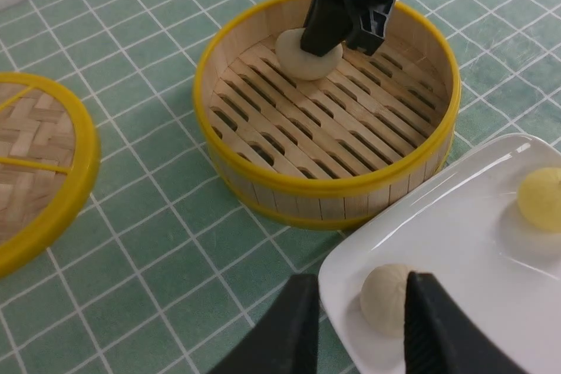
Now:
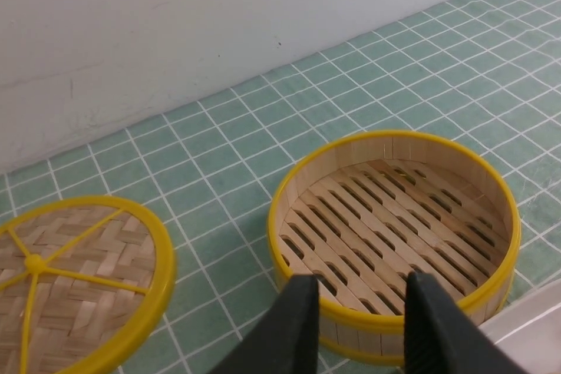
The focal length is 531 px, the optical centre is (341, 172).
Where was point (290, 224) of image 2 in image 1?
[220, 95]
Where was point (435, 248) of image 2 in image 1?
[375, 113]
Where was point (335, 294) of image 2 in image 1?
[271, 163]
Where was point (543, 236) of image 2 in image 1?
[484, 98]
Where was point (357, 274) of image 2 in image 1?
[294, 143]
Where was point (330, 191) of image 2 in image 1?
[262, 59]
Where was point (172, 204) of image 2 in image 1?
[89, 80]
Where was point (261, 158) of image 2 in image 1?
[185, 27]
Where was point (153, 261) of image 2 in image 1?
[72, 140]
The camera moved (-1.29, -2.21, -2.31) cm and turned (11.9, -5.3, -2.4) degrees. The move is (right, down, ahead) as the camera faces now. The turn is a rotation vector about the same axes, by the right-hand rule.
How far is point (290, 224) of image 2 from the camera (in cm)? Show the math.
Same point in image 1: (220, 95)
Lens distortion: small
With the camera's turn undone = (220, 95) rotated by (-11.9, 5.3, 2.4) degrees = (273, 202)
Parallax in y = 202 − 224 = -22 px
Pixels from centre = 202 − 172 = 30 px
Depth = (focal length × move down − pixels from centre × move ahead) / parallax = (531 × (-2.21) − 30 × (-2.31)) / (-22) = (-1173.51 − (-69.3)) / (-22) = -1104.21 / (-22) = 50.2 cm
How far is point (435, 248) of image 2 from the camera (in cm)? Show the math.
Same point in image 1: (375, 113)
Lens distortion: small
With the camera's turn undone = (375, 113) rotated by (-11.9, 5.3, 2.4) degrees = (425, 226)
Parallax in y = 226 − 248 = -22 px
Pixels from centre = 226 − 172 = 54 px
Depth = (focal length × move down − pixels from centre × move ahead) / parallax = (531 × (-2.21) − 54 × (-2.31)) / (-22) = (-1173.51 − (-124.74)) / (-22) = -1048.77 / (-22) = 47.7 cm
